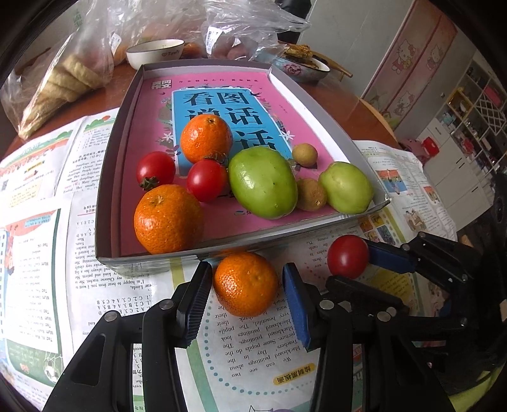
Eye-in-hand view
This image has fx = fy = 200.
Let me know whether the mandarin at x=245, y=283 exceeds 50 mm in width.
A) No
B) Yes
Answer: A)
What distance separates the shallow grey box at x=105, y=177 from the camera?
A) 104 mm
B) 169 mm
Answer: A)
